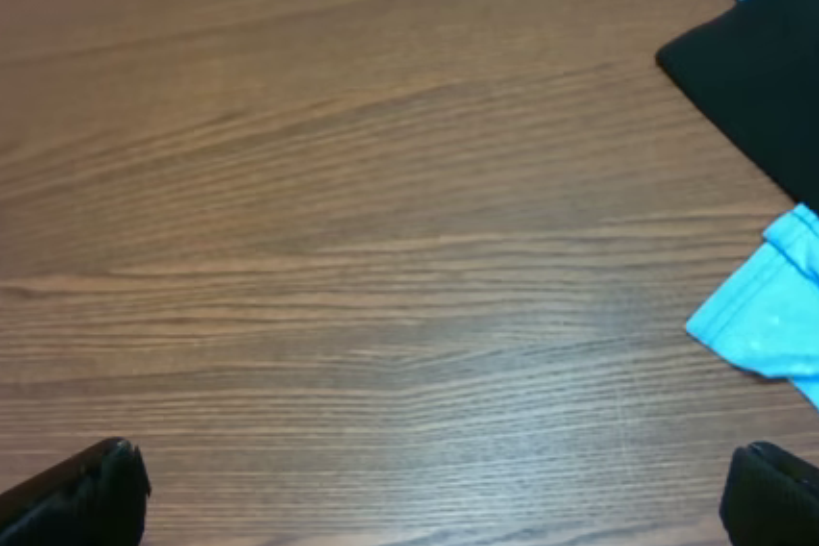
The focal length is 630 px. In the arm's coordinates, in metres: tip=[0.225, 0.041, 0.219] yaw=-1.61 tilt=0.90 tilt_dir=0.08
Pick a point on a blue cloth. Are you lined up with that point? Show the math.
Blue cloth: pixel (806, 322)
Going straight down, the gripper lands at: (506, 531)
Gap right in the picture ≈ 0.158 m
Gap up in the picture ≈ 0.098 m
Picture right, in the arm's axes = (cos(yaw), sin(yaw)) = (cos(-1.61), sin(-1.61)) = (-0.039, -0.999)
Picture up, in the arm's axes = (-sin(yaw), cos(yaw)) = (0.999, -0.039)
Move = gap right × picture right + gap up × picture up = 0.158 × (-0.039, -0.999) + 0.098 × (0.999, -0.039) = (0.092, -0.162) m
Target = tip + move = (0.225, 0.041) + (0.092, -0.162) = (0.317, -0.121) m
Distance to move = √(0.092² + (-0.162)²) = 0.186 m
Lined up (within 0.02 m)? 0.186 ≥ 0.02, so no
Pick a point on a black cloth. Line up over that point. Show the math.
Black cloth: pixel (796, 72)
Going straight down, the gripper lands at: (506, 531)
Gap right in the picture ≈ 0.187 m
Gap up in the picture ≈ 0.254 m
Picture right, in the arm's axes = (cos(yaw), sin(yaw)) = (cos(-1.61), sin(-1.61)) = (-0.039, -0.999)
Picture up, in the arm's axes = (-sin(yaw), cos(yaw)) = (0.999, -0.039)
Move = gap right × picture right + gap up × picture up = 0.187 × (-0.039, -0.999) + 0.254 × (0.999, -0.039) = (0.246, -0.197) m
Target = tip + move = (0.225, 0.041) + (0.246, -0.197) = (0.471, -0.156) m
Distance to move = √(0.246² + (-0.197)²) = 0.315 m
Lined up to begin with (within 0.02 m)? 0.315 ≥ 0.02, so no
